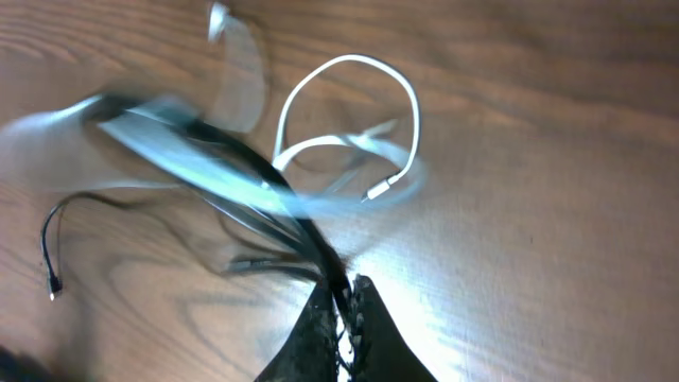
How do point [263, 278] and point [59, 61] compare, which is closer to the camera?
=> Point [263, 278]
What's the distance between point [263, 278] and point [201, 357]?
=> 11cm
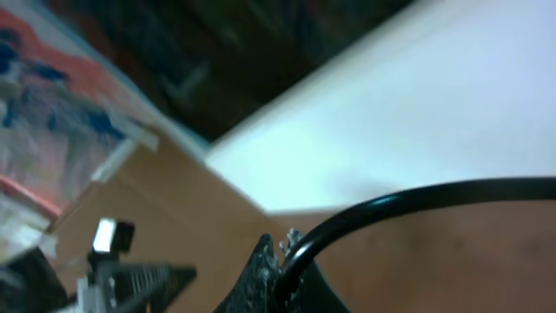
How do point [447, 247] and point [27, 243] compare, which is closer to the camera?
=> Point [447, 247]
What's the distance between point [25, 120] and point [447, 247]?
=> 124cm
